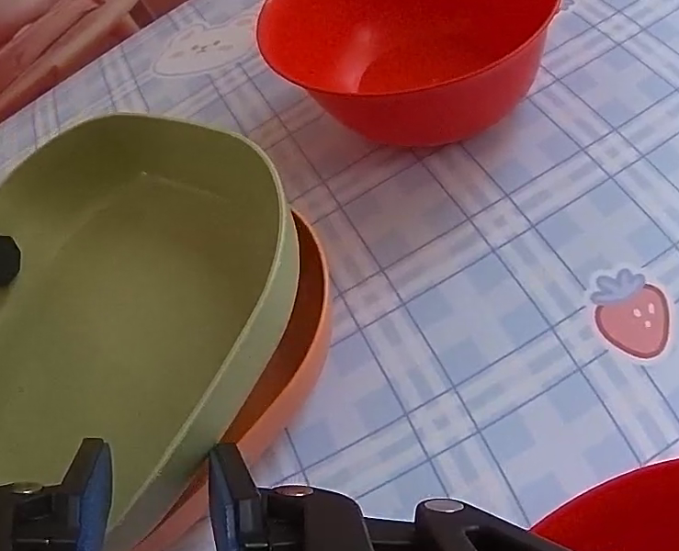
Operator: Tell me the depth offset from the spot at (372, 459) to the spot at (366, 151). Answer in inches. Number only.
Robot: 2.9
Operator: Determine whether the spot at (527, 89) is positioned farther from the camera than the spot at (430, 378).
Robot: yes
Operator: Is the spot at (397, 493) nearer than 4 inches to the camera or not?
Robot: no
